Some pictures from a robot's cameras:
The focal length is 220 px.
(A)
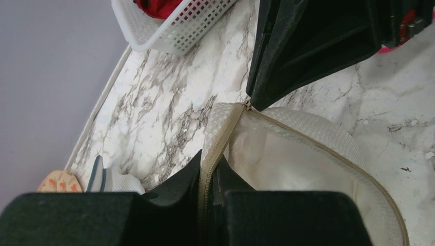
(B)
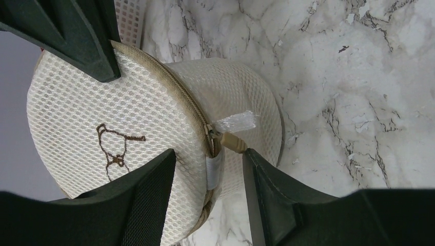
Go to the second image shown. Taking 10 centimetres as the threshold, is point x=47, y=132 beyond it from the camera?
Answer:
yes
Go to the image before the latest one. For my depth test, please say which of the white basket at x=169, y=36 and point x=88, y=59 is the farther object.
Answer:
point x=88, y=59
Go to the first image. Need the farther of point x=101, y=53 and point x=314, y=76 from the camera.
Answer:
point x=101, y=53
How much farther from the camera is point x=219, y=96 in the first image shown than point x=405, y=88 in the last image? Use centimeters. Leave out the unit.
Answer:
23.4
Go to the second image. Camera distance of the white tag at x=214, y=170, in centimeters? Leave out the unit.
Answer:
13.9
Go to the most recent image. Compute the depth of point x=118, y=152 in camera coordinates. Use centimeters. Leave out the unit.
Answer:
15.5
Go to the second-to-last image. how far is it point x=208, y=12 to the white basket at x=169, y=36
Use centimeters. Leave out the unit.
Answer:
8.3
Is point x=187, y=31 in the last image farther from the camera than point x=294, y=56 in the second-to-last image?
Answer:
yes
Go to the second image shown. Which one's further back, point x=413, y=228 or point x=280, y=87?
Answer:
point x=280, y=87
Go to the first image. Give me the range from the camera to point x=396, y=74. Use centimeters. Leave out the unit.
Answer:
26.6
